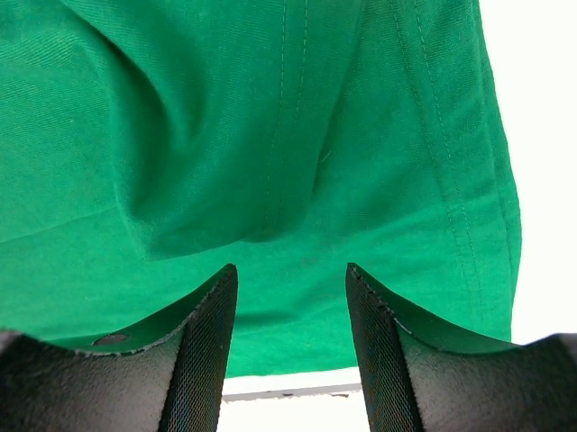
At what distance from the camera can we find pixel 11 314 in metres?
0.26

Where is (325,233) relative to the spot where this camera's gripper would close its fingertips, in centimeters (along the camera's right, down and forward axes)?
(1.5, -1.2, 2.0)

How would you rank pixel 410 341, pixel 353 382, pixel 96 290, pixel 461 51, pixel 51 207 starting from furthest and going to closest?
1. pixel 353 382
2. pixel 96 290
3. pixel 51 207
4. pixel 461 51
5. pixel 410 341

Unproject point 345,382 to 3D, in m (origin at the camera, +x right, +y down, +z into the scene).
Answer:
(0.043, 0.139, 0.304)

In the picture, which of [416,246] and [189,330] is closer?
[189,330]

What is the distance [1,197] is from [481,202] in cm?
21.9

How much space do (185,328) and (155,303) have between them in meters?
0.16

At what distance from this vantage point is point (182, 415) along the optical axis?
0.08 m

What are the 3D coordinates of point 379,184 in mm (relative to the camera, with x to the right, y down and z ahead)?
(34, -15, 145)

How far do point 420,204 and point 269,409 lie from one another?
0.958ft

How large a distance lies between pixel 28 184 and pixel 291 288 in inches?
5.49

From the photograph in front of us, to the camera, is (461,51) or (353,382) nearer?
(461,51)

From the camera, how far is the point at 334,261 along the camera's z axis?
18.5 cm

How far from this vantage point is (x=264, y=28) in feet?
0.34

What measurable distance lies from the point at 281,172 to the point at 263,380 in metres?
0.24

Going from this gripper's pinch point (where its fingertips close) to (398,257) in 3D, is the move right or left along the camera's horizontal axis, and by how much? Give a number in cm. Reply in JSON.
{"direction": "right", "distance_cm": 5.3}

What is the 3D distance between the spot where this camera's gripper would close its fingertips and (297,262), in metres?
0.04

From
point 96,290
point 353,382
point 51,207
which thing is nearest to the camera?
point 51,207

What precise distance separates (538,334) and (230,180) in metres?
0.22

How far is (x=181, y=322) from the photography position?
0.09 meters

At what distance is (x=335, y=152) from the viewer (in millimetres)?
135

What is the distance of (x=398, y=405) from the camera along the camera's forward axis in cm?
7.7

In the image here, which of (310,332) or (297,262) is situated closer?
(297,262)

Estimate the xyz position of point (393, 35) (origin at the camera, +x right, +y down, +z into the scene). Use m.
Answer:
(0.029, -0.054, 0.103)

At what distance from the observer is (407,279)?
0.628ft

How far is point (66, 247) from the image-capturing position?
19.3cm

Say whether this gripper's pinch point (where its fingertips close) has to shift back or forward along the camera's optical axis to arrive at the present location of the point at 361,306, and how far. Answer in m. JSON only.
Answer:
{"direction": "back", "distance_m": 0.031}
